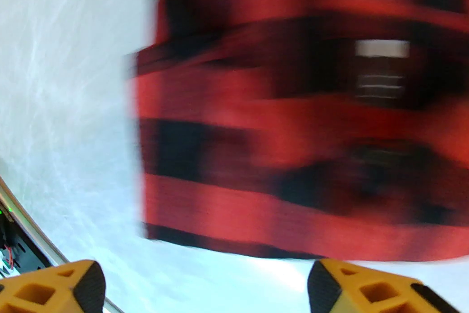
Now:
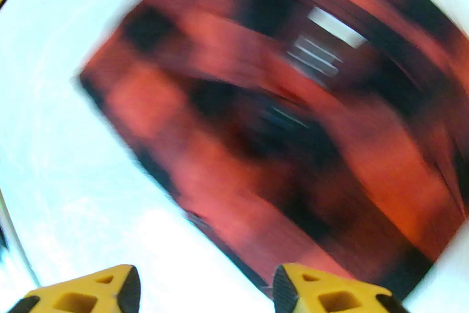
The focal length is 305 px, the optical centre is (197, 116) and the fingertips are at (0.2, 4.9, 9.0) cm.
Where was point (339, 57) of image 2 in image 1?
[400, 74]
